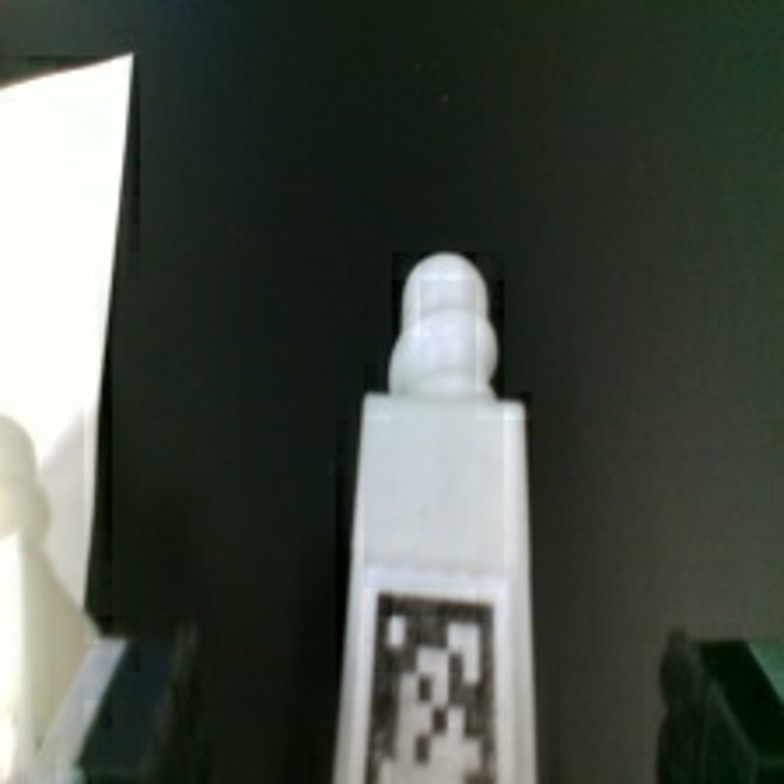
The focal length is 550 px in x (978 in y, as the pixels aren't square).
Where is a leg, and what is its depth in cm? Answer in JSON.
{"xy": [442, 526], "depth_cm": 9.4}
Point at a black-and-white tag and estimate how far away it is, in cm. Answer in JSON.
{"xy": [435, 694], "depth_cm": 8.4}
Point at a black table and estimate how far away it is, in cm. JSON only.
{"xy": [596, 211], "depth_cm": 15.8}
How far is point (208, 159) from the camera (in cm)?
17.2
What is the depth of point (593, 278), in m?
0.150
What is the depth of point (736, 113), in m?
0.170
